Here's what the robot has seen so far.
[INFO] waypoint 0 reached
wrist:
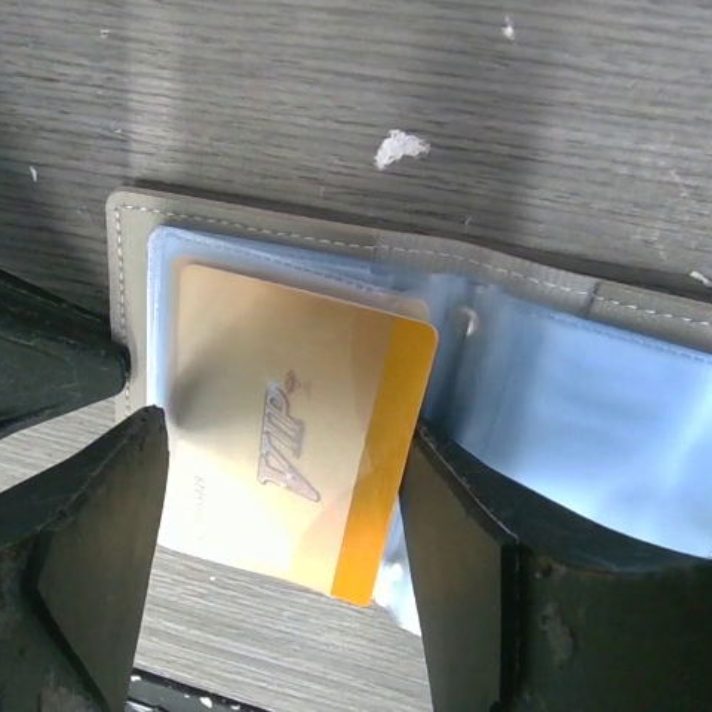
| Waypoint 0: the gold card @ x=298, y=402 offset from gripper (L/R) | Right 0.4 centimetres |
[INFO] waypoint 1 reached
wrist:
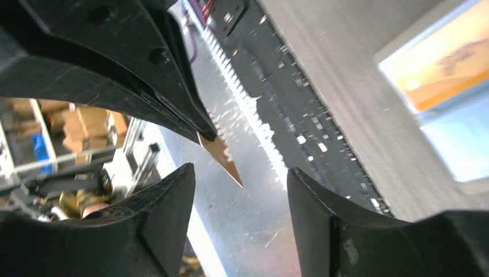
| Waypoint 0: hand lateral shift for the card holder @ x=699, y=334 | Right 8.1 centimetres |
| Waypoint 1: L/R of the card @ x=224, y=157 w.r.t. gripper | Left |
